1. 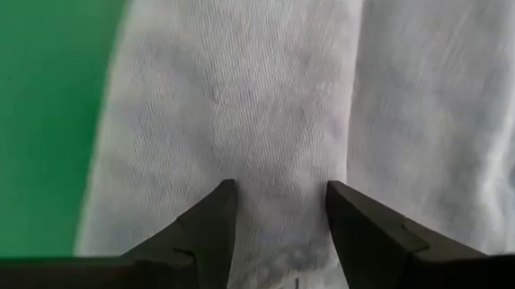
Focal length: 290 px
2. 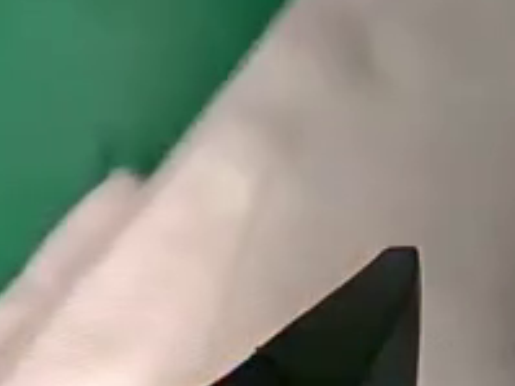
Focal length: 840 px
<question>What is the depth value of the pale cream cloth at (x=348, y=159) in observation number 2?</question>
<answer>14 cm.</answer>
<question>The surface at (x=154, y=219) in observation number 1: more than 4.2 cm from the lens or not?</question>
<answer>Yes.</answer>
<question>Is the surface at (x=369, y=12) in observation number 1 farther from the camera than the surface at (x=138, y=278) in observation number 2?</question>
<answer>No.</answer>
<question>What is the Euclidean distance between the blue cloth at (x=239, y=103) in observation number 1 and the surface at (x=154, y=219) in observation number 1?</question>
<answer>5 cm.</answer>
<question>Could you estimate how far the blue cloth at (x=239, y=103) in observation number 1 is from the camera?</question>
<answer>10 cm.</answer>
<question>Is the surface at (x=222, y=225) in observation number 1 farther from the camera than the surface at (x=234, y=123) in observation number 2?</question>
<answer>No.</answer>
